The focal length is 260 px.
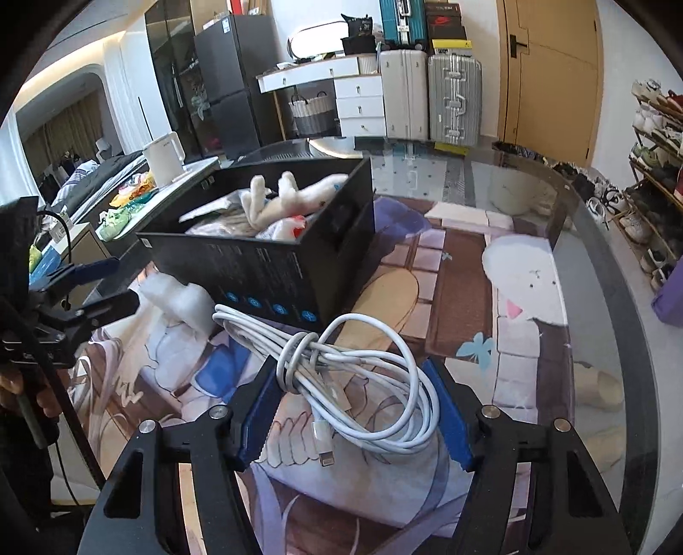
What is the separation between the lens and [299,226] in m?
0.17

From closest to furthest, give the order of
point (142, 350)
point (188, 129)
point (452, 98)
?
1. point (142, 350)
2. point (452, 98)
3. point (188, 129)

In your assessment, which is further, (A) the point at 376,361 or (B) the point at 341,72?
(B) the point at 341,72

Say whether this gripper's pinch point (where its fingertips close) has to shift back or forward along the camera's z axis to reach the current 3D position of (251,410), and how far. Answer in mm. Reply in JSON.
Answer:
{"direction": "back", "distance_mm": 55}

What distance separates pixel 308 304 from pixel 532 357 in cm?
14.8

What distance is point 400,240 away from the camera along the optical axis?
0.23 meters

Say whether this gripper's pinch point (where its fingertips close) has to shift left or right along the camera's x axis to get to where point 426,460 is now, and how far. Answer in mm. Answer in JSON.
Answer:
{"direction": "right", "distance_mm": 36}

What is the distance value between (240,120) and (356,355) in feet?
8.09

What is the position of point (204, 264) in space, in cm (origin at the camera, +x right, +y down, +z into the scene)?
(-10.2, -2.1, 15.6)

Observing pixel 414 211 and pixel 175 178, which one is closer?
pixel 414 211

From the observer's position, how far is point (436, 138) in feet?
4.92

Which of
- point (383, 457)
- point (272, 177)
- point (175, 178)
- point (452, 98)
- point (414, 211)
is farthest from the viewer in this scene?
point (452, 98)

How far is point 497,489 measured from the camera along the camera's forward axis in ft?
0.14

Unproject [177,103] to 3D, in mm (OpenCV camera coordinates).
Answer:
(-1897, -2059, 1741)

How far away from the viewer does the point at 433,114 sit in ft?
4.52

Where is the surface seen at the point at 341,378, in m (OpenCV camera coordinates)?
(-0.008, 0.049, 0.150)

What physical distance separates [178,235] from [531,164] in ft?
1.88

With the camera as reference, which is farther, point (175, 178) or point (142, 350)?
point (175, 178)

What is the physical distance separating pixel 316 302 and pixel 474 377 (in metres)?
0.10

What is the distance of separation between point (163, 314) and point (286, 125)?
2380mm

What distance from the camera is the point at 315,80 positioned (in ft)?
4.60

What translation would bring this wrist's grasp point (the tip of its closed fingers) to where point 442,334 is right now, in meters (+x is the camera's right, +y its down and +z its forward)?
(0.056, -0.012, 0.033)

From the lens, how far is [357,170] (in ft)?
0.55

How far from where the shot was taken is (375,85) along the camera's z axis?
1353mm

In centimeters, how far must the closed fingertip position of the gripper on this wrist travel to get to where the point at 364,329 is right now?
4.5

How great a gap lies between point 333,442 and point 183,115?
3.24m

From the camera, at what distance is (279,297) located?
6.05 inches
